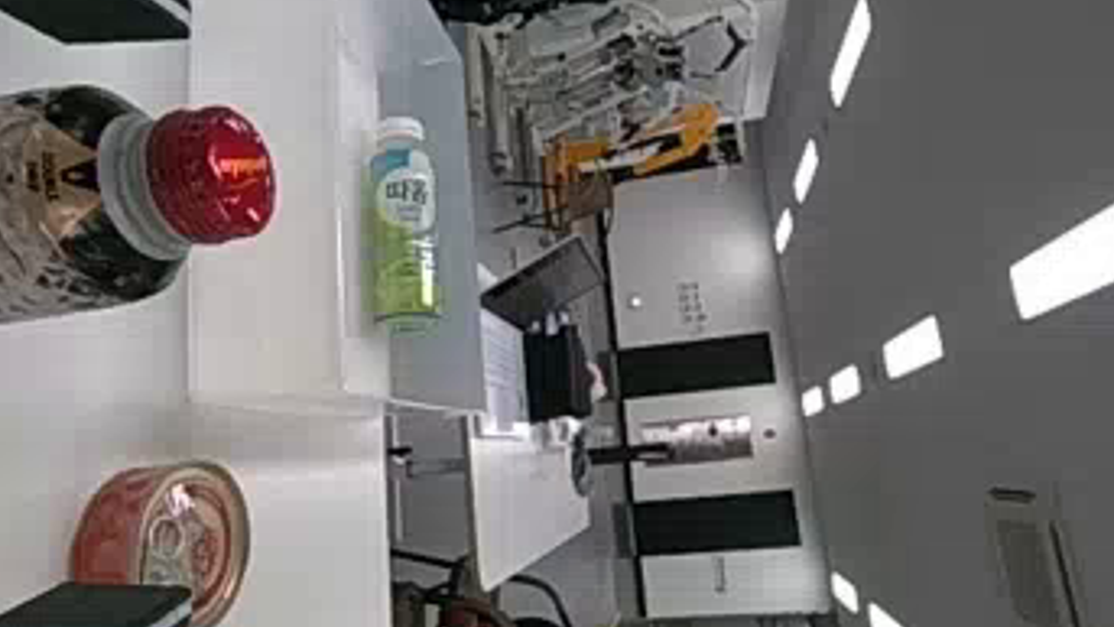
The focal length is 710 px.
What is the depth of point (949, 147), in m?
3.922
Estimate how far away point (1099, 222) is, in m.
2.717
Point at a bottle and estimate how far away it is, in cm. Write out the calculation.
Pixel: (401, 222)
Endpoints: (370, 225), (435, 222)
Apparent size = sqrt((435 - 370)**2 + (225 - 222)**2) = 65 px
Physical size ~ 5.4 cm
Distance from the camera = focal length * physical size / apparent size = 710 * 5.4 / 65 = 59.0 cm
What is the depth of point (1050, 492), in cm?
332.4
